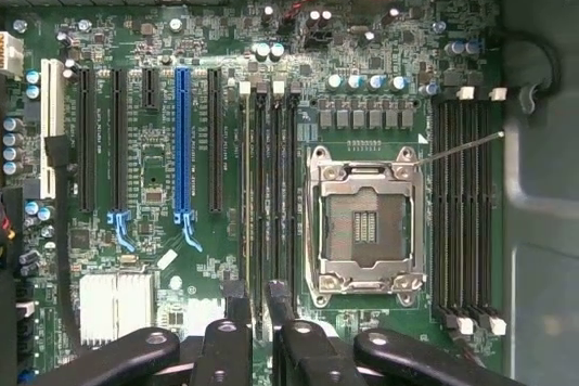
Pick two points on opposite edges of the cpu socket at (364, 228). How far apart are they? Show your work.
True span: about 8.3 cm
Edge pixels: (363, 162), (365, 293)
Apparent span = sqrt((365 - 363)^2 + (293 - 162)^2) = 131 px
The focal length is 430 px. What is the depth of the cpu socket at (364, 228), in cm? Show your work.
Depth = focal length * true span / apparent span = 430 * 8.3 / 131 = 27.2 cm
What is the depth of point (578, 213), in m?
0.223
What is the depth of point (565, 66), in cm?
23.1
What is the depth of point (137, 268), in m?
0.275
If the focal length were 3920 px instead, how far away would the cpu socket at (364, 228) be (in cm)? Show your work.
Depth = focal length * true span / apparent span = 3920 * 8.3 / 131 = 248.4 cm
